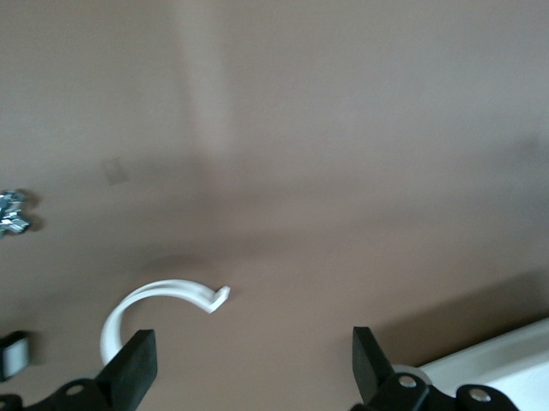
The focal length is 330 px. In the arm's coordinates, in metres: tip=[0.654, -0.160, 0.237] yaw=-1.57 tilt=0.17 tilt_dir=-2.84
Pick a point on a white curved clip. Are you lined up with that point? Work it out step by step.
White curved clip: pixel (165, 288)
Going straight down, the gripper lands at: (257, 210)
Offset right in the image: about -0.116 m
Offset up in the image: about -0.093 m
Image right, in the arm's axes = (cos(yaw), sin(yaw)) = (cos(-1.57), sin(-1.57)) = (0.001, -1.000)
Image up, in the arm's axes = (-sin(yaw), cos(yaw)) = (1.000, 0.001)
Move = offset right * image right + offset up * image up = -0.116 * (0.001, -1.000) + (-0.093) * (1.000, 0.001) = (-0.093, 0.116) m
Target = tip + move = (0.654, -0.160) + (-0.093, 0.116) = (0.561, -0.044) m
Length of the move = sqrt((-0.093)^2 + 0.116^2) = 0.149 m
Lined up (within 0.02 m)? 0.149 >= 0.02, so no
